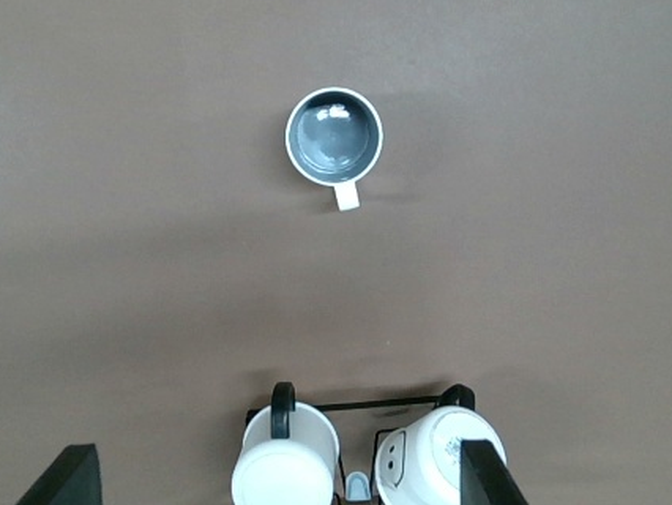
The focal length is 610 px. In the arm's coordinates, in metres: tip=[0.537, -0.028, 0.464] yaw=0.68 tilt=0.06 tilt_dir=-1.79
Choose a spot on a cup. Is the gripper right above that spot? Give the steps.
Cup: pixel (283, 475)
Where the gripper would land: (325, 219)
Error right in the picture ≈ -0.033 m
Error up in the picture ≈ -0.191 m
Picture right, in the arm's axes = (cos(yaw), sin(yaw)) = (cos(0.68), sin(0.68)) = (0.778, 0.629)
Picture up, in the arm's axes = (-sin(yaw), cos(yaw)) = (-0.629, 0.778)
Move = error right × picture right + error up × picture up = -0.033 × (0.778, 0.629) + (-0.191) × (-0.629, 0.778) = (0.094, -0.169) m
New position = tip + move = (0.537, -0.028) + (0.094, -0.169) = (0.631, -0.197) m
Distance to move = √(0.094² + (-0.169)²) = 0.193 m
Lined up (within 0.02 m)? 0.193 ≥ 0.02, so no
